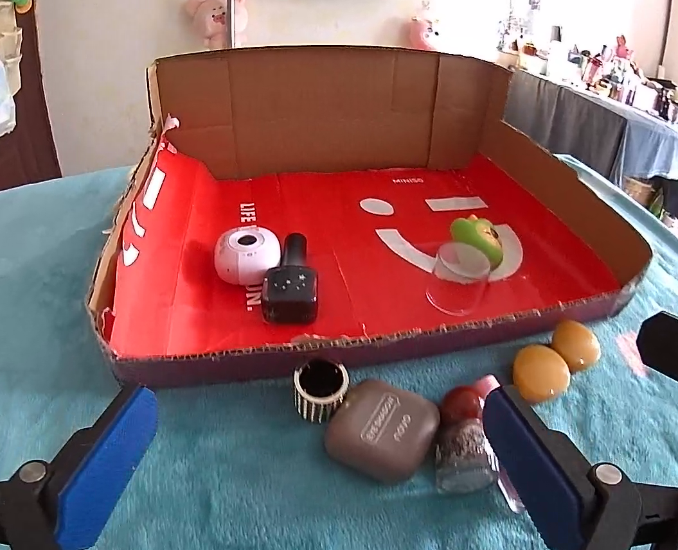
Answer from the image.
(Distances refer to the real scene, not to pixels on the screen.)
The direct distance between the spot at (x=303, y=106) and the spot at (x=59, y=190) works out to 31.0 centimetres.
Going straight from the spot at (x=338, y=9) to the spot at (x=583, y=116) covers 94.6 centimetres.
The estimated depth of the spot at (x=583, y=116) from the camera is 113.0 centimetres.
The z-distance from the camera to the spot at (x=563, y=221) is 32.2 centimetres.
Looking at the spot at (x=303, y=106) and the spot at (x=338, y=9), the one further back is the spot at (x=338, y=9).
Seen from the camera, of the spot at (x=59, y=190) and the spot at (x=648, y=151) the further one is the spot at (x=648, y=151).
In camera coordinates, the spot at (x=624, y=219) has a depth of 24.9 centimetres.
